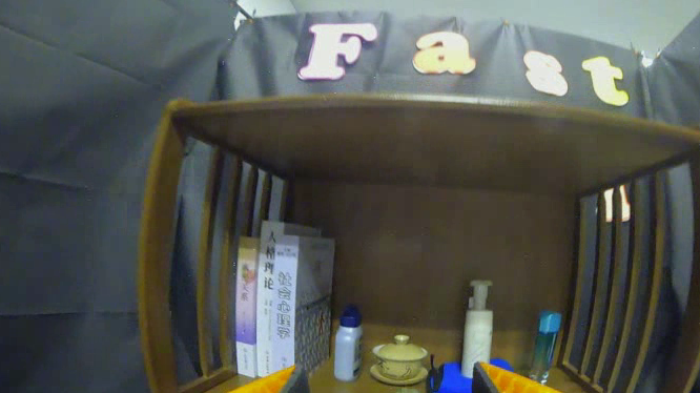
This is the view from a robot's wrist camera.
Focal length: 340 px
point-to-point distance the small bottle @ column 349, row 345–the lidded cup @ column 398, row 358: 7.4 cm.
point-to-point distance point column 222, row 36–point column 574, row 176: 151.1 cm.
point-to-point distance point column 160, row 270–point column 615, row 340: 55.2 cm.
